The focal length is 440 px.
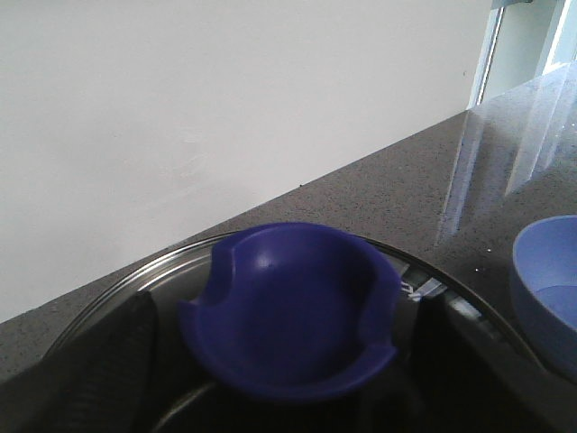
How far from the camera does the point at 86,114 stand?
0.325m

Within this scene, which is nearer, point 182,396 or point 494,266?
point 182,396

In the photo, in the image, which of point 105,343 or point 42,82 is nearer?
point 105,343

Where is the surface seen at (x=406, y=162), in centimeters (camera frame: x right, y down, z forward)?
(15.1, -4.6, 57.3)

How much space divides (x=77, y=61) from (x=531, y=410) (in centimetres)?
32.5

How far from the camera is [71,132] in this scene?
0.324 m

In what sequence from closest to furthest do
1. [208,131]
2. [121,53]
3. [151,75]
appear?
[121,53], [151,75], [208,131]

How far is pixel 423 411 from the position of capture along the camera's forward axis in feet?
0.479

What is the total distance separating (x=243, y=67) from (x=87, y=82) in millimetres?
134

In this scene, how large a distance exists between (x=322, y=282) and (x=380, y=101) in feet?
1.490

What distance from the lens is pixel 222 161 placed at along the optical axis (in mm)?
429

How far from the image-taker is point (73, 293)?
0.373 metres

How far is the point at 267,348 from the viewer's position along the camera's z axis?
0.115m

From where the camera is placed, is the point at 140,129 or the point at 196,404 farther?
the point at 140,129

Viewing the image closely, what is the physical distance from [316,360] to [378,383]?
4.9cm

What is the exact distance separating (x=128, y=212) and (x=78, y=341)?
0.318 meters

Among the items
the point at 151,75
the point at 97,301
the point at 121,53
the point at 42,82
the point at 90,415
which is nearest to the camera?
the point at 90,415

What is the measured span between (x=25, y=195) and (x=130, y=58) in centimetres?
12.4

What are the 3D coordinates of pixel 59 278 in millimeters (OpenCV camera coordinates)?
(-190, 66, 370)

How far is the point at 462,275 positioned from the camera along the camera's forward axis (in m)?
0.399

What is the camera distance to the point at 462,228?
0.461 metres

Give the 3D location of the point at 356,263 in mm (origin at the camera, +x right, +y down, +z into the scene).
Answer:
(20, 20, 133)

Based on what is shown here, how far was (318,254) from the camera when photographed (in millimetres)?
139
